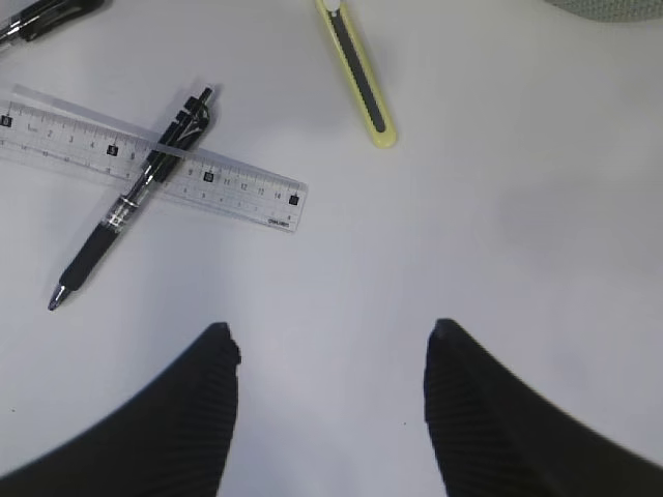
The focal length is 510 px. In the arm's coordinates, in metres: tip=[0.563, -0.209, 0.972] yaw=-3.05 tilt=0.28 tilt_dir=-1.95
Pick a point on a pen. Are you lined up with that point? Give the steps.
Pen: at (190, 124)
Spot straight below the gripper: (283, 217)
Gap right in the picture ≈ -0.050 m
Gap up in the picture ≈ 0.053 m
Picture right, in the arm's axes = (cos(yaw), sin(yaw)) = (cos(-3.05), sin(-3.05)) = (-0.996, -0.091)
Picture up, in the arm's axes = (-sin(yaw), cos(yaw)) = (0.091, -0.996)
Move = gap right × picture right + gap up × picture up = -0.050 × (-0.996, -0.091) + 0.053 × (0.091, -0.996) = (0.055, -0.048) m
New position = tip + move = (0.563, -0.209) + (0.055, -0.048) = (0.618, -0.257) m
Length of the move = √(0.055² + (-0.048)²) = 0.073 m
Lined up (within 0.02 m)? 0.073 ≥ 0.02, so no
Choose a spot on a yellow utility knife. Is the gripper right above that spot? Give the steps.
Yellow utility knife: at (359, 77)
Spot straight below the gripper: (283, 217)
Gap right in the picture ≈ 0.045 m
Gap up in the picture ≈ 0.080 m
Picture right, in the arm's axes = (cos(yaw), sin(yaw)) = (cos(-3.05), sin(-3.05)) = (-0.996, -0.091)
Picture up, in the arm's axes = (-sin(yaw), cos(yaw)) = (0.091, -0.996)
Move = gap right × picture right + gap up × picture up = 0.045 × (-0.996, -0.091) + 0.080 × (0.091, -0.996) = (-0.038, -0.084) m
New position = tip + move = (0.563, -0.209) + (-0.038, -0.084) = (0.525, -0.293) m
Length of the move = √((-0.038)² + (-0.084)²) = 0.092 m
Lined up (within 0.02 m)? 0.092 ≥ 0.02, so no
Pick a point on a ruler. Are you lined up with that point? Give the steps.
Ruler: at (39, 139)
Spot straight below the gripper: (283, 217)
Gap right in the picture ≈ -0.122 m
Gap up in the picture ≈ 0.044 m
Picture right, in the arm's axes = (cos(yaw), sin(yaw)) = (cos(-3.05), sin(-3.05)) = (-0.996, -0.091)
Picture up, in the arm's axes = (-sin(yaw), cos(yaw)) = (0.091, -0.996)
Move = gap right × picture right + gap up × picture up = -0.122 × (-0.996, -0.091) + 0.044 × (0.091, -0.996) = (0.126, -0.033) m
New position = tip + move = (0.563, -0.209) + (0.126, -0.033) = (0.689, -0.242) m
Length of the move = √(0.126² + (-0.033)²) = 0.130 m
Lined up (within 0.02 m)? 0.130 ≥ 0.02, so no
